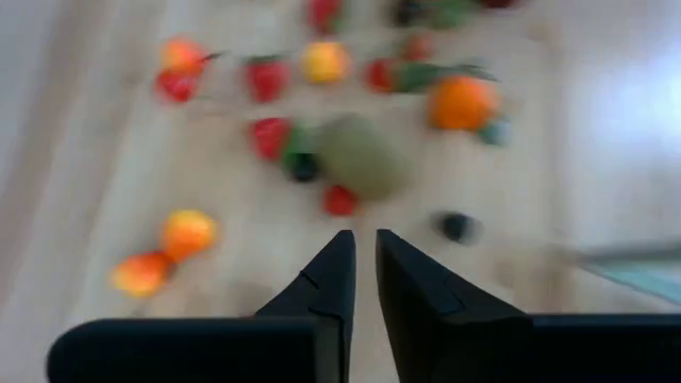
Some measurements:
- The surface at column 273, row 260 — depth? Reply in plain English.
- The camera is 25.3 cm from the surface at column 273, row 260.
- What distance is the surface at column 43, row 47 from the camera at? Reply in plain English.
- Roughly 26.7 cm from the viewpoint.
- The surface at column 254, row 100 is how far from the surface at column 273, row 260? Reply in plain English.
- approx 12.6 cm
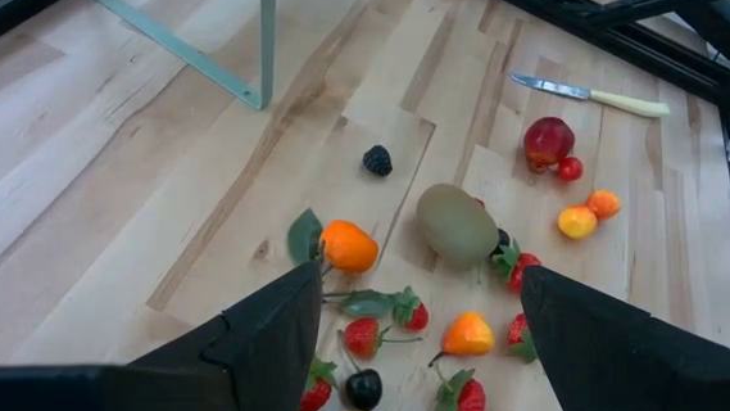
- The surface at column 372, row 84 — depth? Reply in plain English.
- The camera is 42.5 cm from the surface at column 372, row 84.
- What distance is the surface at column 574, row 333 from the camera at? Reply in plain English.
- Roughly 8.0 cm from the viewpoint.
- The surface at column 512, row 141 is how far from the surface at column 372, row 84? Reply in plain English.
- approx 15.8 cm
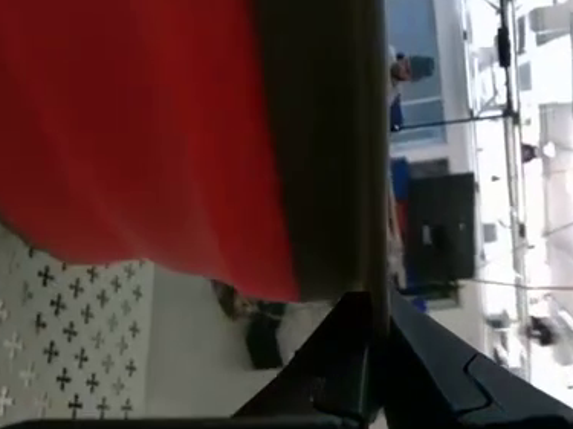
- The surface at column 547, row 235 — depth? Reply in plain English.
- The camera is 361.3 cm from the surface at column 547, row 235.
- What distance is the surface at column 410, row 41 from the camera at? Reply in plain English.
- Roughly 374.5 cm from the viewpoint.
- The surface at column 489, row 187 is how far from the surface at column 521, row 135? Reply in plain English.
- approx 44.8 cm
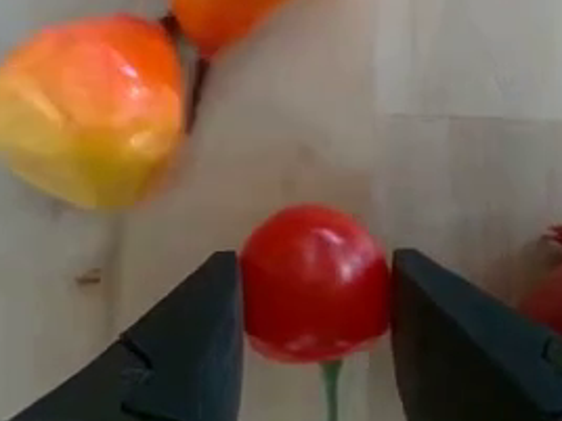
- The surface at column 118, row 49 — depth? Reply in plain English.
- The camera is 9.9 cm from the surface at column 118, row 49.
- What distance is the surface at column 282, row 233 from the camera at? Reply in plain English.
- Roughly 10.6 cm from the viewpoint.
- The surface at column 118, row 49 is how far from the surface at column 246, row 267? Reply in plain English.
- approx 3.8 cm
